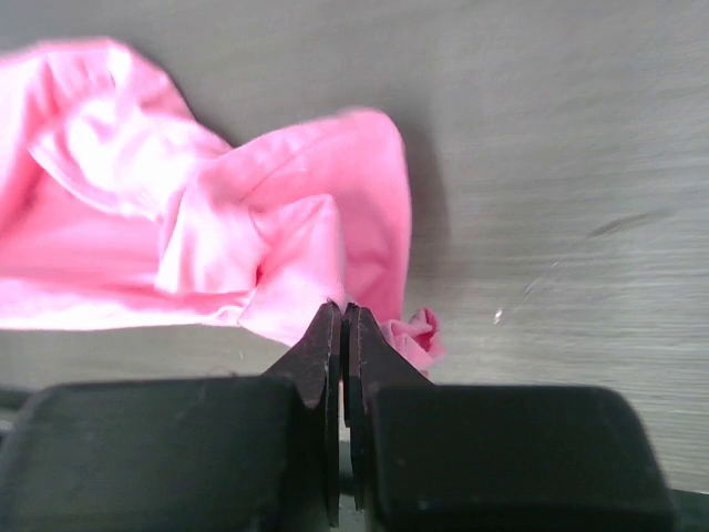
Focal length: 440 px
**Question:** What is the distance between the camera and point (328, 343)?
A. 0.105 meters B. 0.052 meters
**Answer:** A.

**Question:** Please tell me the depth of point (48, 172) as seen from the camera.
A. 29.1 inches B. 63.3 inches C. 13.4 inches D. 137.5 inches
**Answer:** C.

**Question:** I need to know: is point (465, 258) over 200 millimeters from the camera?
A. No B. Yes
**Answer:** B.

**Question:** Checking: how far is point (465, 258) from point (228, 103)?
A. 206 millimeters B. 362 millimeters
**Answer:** A.

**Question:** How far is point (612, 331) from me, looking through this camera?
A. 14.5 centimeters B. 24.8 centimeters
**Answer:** B.

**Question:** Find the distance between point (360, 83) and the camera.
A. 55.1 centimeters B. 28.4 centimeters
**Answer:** B.

